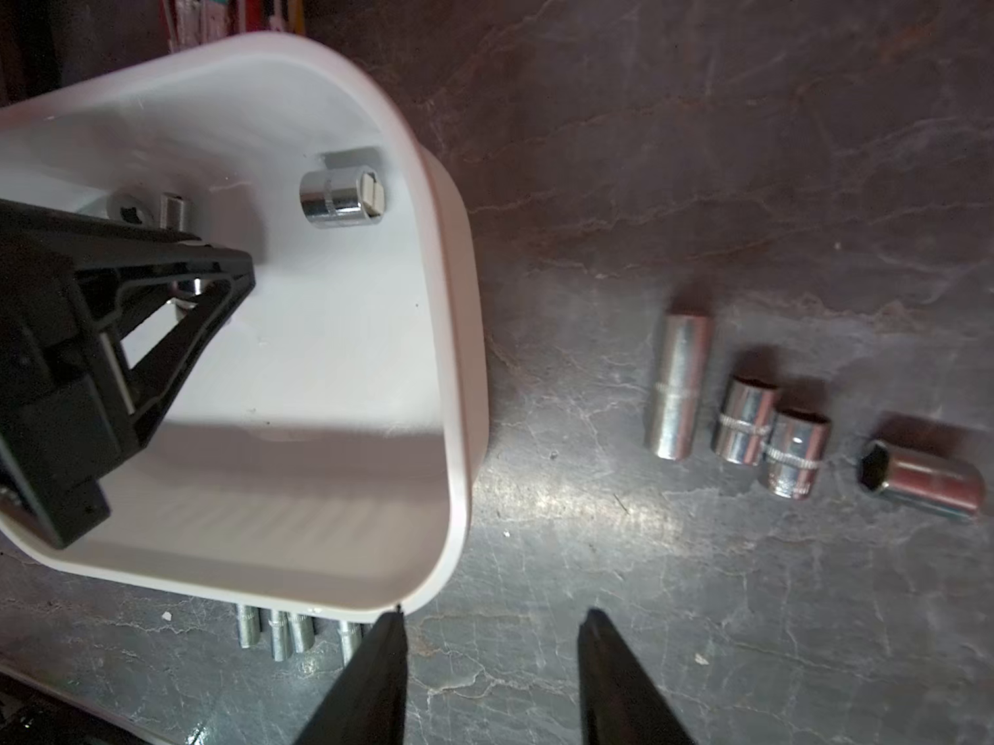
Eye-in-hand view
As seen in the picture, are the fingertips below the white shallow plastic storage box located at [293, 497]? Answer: Yes.
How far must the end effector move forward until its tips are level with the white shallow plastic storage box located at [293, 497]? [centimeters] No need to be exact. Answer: To be level with the white shallow plastic storage box located at [293, 497], the gripper must still advance 11 cm.
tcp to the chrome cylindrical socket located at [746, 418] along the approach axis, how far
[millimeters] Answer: The approach depth from the fingertips to the chrome cylindrical socket located at [746, 418] is about 66 mm.
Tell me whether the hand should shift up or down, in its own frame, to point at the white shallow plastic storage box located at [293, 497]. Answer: In the end effector's frame, the vertical direction toward the white shallow plastic storage box located at [293, 497] is down.
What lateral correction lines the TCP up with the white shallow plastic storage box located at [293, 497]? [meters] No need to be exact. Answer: The arm's lateral step to align the jaws with the white shallow plastic storage box located at [293, 497] is 0.10 m left.
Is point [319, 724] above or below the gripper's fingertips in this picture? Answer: In the picture, point [319, 724] is below the gripper's fingertips.
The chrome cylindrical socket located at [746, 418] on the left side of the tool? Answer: no
